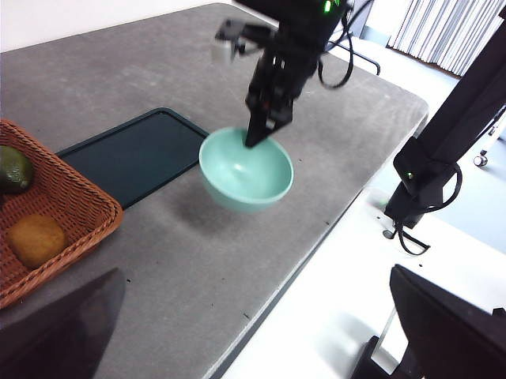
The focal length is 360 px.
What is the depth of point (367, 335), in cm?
47.1
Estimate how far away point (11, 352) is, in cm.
7.4
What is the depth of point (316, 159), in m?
0.728
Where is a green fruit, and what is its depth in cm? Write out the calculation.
Position in the image: (13, 169)
Opposite edges: (17, 150), (17, 194)
Span in pixels = 194 - 150 = 44 px
True span ≈ 6.2 cm
Distance from the camera = focal length * true span / span in pixels = 360 * 6.2 / 44 = 50.7 cm
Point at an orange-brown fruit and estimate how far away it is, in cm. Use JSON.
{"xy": [36, 240], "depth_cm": 42.0}
